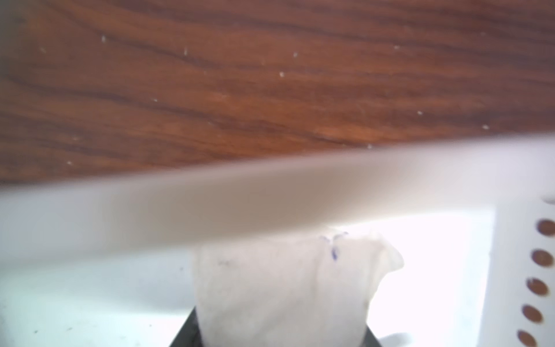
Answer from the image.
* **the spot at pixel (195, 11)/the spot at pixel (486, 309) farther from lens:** The spot at pixel (486, 309).
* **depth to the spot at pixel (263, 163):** 9.4 cm.
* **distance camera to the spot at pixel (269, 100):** 8.8 cm.
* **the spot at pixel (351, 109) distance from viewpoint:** 9.2 cm.
